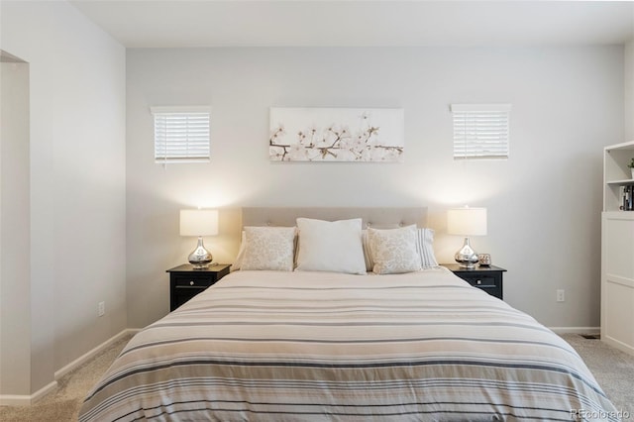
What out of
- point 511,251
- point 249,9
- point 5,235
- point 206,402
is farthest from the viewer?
point 511,251

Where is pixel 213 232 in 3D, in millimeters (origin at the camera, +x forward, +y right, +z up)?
(3162, -957, -197)

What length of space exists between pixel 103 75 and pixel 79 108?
1.69ft

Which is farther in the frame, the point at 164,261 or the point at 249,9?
the point at 164,261

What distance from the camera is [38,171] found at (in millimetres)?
2283

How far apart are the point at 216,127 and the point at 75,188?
4.41 ft

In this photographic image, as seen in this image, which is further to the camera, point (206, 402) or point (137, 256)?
point (137, 256)

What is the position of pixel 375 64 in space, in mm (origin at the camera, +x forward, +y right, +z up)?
(3443, 593, 1471)

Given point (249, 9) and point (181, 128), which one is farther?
point (181, 128)

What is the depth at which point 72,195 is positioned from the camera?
273 centimetres

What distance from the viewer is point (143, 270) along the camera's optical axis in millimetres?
3475

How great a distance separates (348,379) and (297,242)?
181 centimetres

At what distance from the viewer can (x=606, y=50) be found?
342 centimetres

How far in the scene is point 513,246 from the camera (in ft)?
11.3

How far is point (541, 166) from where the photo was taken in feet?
11.3

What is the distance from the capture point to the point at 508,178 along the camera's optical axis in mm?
3443

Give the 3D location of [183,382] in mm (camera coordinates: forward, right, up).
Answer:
(1340, -522, -673)

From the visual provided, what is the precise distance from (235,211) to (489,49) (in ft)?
9.96

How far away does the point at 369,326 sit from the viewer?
151 centimetres

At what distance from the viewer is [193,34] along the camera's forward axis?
319 cm

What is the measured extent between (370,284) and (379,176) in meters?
1.44

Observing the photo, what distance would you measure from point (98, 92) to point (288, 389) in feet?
10.1

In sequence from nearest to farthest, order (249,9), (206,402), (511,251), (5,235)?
(206,402), (5,235), (249,9), (511,251)
